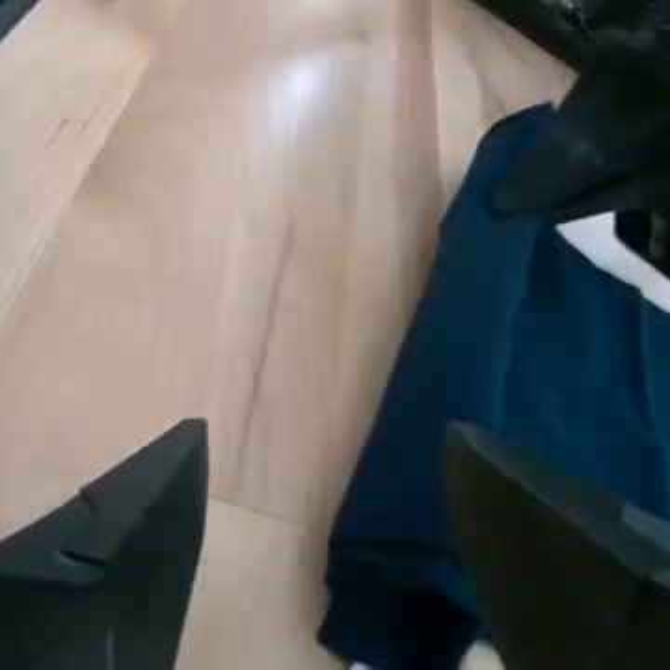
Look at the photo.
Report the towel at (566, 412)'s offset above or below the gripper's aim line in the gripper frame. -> down by 52 mm
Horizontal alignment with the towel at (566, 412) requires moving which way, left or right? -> right
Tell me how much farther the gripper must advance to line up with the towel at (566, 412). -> 110 mm
